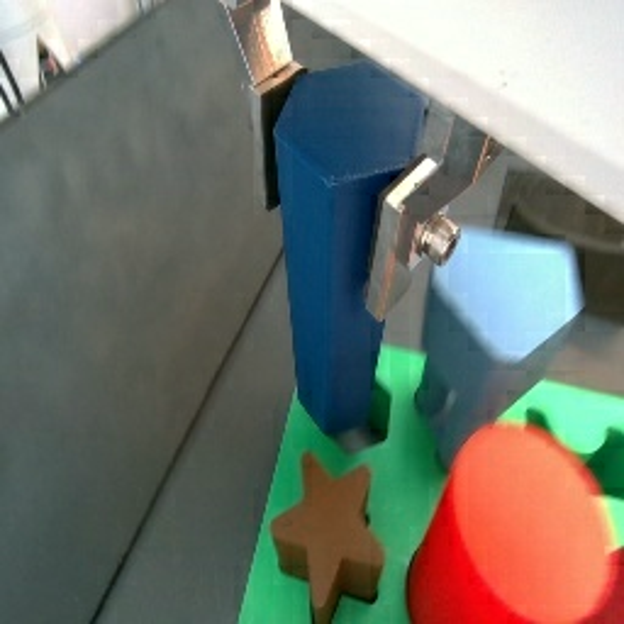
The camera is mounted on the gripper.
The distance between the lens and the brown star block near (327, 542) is 17.4 centimetres.
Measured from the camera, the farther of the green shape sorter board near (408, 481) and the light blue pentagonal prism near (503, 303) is the green shape sorter board.
